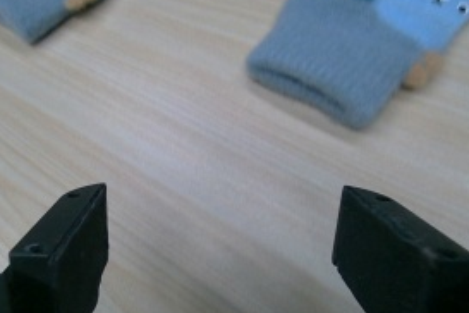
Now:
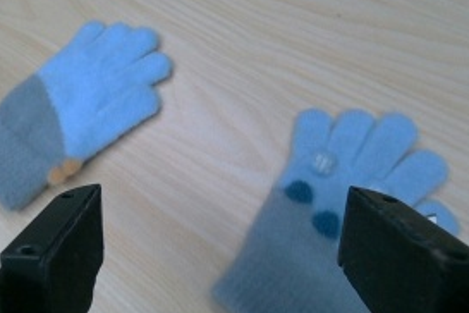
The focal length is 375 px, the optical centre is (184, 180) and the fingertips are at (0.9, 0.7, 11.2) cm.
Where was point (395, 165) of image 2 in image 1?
out of view
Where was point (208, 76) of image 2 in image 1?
out of view
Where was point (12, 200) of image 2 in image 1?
[29, 22]
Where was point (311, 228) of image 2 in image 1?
out of view
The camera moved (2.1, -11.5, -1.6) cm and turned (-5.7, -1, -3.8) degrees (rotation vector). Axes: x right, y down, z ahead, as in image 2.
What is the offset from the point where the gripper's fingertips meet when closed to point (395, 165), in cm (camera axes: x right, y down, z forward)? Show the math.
In image 1: out of view, so can't triangulate
Depth ≈ 18.4 cm
Right of the camera = (x - centre x) · depth / focal length = (395 - 184) · 18.4 / 375 = 10.4 cm
Down from the camera = (y - centre y) · depth / focal length = (165 - 180) · 18.4 / 375 = -0.7 cm
From the fingertips = (right, down, depth) - fingertips = (10.4, -0.7, 18.4) - (0.9, 0.7, 11.2) = (9.5, -1.4, 7.2) cm
Is that point where the fingertips would close? no
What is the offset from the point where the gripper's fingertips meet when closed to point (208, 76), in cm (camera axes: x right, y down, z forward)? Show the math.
In image 1: out of view, so can't triangulate
Depth ≈ 22.8 cm
Right of the camera = (x - centre x) · depth / focal length = (208 - 184) · 22.8 / 375 = 1.5 cm
Down from the camera = (y - centre y) · depth / focal length = (76 - 180) · 22.8 / 375 = -6.3 cm
From the fingertips = (right, down, depth) - fingertips = (1.5, -6.3, 22.8) - (0.9, 0.7, 11.2) = (0.6, -7.0, 11.6) cm
Is that point where the fingertips would close? no
